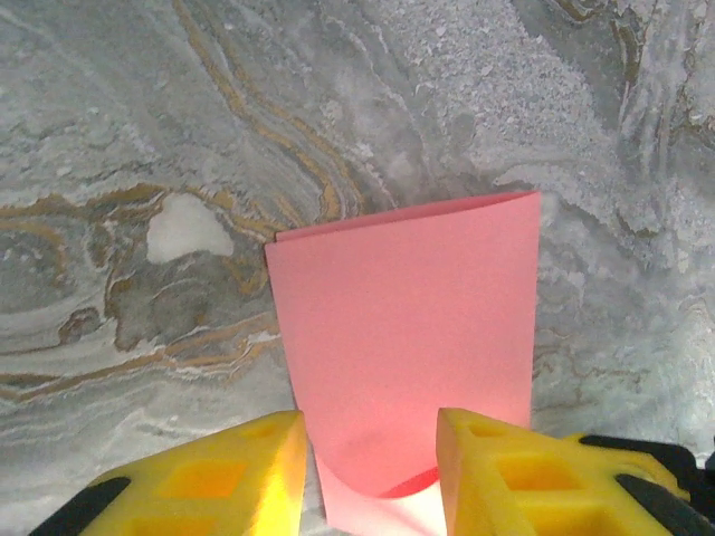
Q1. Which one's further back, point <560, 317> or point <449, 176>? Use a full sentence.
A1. Checking point <560, 317> against point <449, 176>, the farther from the camera turns out to be point <560, 317>.

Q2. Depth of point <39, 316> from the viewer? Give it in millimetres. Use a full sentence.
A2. Looking through the camera, point <39, 316> is about 102 mm away.

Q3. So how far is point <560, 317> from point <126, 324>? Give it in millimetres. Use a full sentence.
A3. The distance from point <560, 317> to point <126, 324> is 171 mm.

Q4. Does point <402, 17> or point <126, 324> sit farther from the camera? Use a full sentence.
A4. Of point <402, 17> and point <126, 324>, the one sitting further away is point <402, 17>.

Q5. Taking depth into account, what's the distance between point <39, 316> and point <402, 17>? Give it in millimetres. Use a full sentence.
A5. The 3D distance between point <39, 316> and point <402, 17> comes to 130 mm.

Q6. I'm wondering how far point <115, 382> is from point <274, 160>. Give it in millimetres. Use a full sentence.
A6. Taking depth into account, point <274, 160> and point <115, 382> are 72 mm apart.

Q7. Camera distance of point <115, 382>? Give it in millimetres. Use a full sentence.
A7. Seen from the camera, point <115, 382> lies at a depth of 112 mm.

